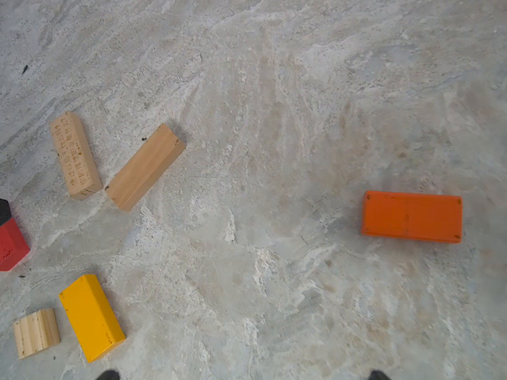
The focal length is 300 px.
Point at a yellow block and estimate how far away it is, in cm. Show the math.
Position in the image: (83, 298)
Edges: (74, 282), (108, 352)
Span in pixels = sqrt((108 - 74)^2 + (352 - 282)^2) = 78 px
Real span ≈ 6.1 cm
Depth = focal length * real span / span in pixels = 300 * 6.1 / 78 = 23.5 cm
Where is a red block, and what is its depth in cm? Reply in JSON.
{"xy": [3, 245], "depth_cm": 26.9}
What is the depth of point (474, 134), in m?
0.224
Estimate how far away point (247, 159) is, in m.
0.254
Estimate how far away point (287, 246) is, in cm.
23.7
